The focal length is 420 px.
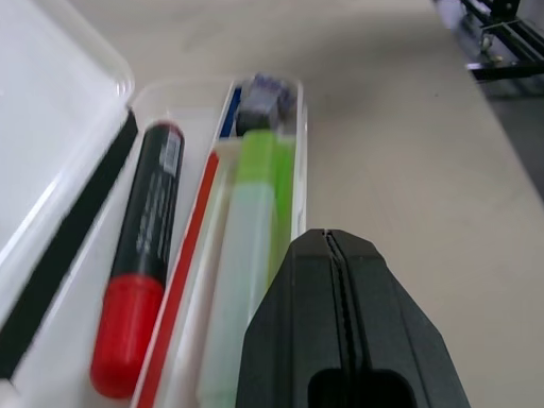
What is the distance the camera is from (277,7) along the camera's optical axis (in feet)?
1.204

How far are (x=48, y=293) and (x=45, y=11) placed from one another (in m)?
0.150

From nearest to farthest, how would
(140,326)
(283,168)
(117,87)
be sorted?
(140,326) < (283,168) < (117,87)

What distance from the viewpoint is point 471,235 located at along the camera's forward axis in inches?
6.48

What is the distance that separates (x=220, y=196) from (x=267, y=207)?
0.030 meters

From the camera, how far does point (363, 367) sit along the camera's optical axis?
59 millimetres

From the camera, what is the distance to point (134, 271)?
14.6 cm

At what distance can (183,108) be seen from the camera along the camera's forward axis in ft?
0.820

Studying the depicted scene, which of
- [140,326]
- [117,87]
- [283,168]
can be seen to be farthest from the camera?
[117,87]

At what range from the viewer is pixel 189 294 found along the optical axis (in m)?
0.146

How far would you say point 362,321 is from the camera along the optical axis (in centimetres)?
6.3

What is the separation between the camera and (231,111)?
223 mm

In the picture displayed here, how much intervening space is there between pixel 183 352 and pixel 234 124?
0.119 meters

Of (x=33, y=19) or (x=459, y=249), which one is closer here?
(x=459, y=249)

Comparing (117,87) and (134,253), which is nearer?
(134,253)

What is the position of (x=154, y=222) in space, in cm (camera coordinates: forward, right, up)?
(16.6, -4.5, -0.7)

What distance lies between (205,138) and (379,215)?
0.335ft

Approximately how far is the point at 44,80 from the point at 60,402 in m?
0.146

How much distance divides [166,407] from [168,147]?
11.6 centimetres

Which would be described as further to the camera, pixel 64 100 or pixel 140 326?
pixel 64 100

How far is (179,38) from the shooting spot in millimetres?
338

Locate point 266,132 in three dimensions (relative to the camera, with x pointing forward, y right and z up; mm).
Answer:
(207, -3, 35)

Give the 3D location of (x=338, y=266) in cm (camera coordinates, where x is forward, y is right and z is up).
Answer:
(7.5, 1.2, -1.1)
